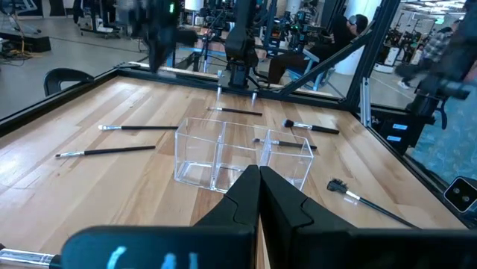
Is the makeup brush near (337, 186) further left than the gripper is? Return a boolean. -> false
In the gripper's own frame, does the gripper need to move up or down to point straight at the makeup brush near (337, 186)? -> down
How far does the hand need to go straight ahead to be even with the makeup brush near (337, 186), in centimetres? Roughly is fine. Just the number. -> 24
